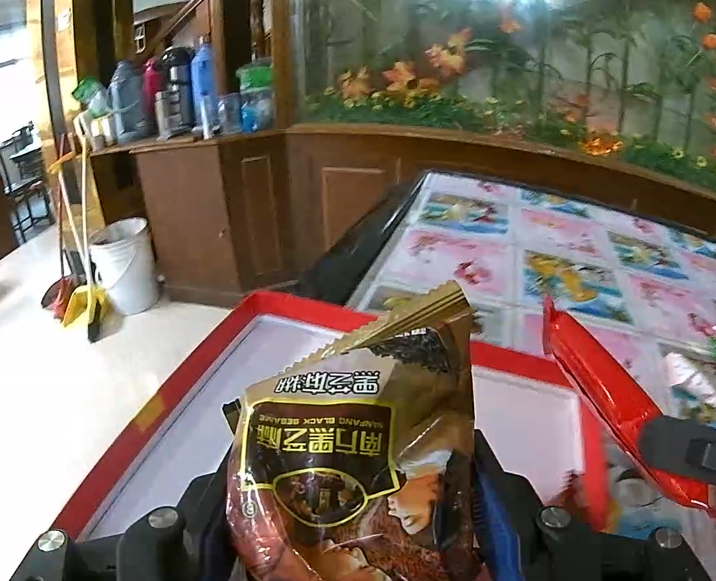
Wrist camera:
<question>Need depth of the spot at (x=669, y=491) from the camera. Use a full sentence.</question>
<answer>The distance from the camera to the spot at (x=669, y=491) is 99 millimeters.</answer>
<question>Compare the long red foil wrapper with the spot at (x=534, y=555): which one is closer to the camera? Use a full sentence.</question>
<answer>In the depth comparison of the long red foil wrapper and the spot at (x=534, y=555), the closer one is the spot at (x=534, y=555).</answer>
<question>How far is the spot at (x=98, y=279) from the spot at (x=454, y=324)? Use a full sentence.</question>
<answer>The 3D distance between the spot at (x=98, y=279) and the spot at (x=454, y=324) comes to 2002 millimeters.</answer>
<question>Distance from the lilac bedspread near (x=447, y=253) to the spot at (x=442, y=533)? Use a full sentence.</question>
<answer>No lilac bedspread in view, so I can't say.</answer>
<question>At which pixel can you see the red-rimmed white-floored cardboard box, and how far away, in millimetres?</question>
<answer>(x=273, y=354), 291 millimeters</answer>
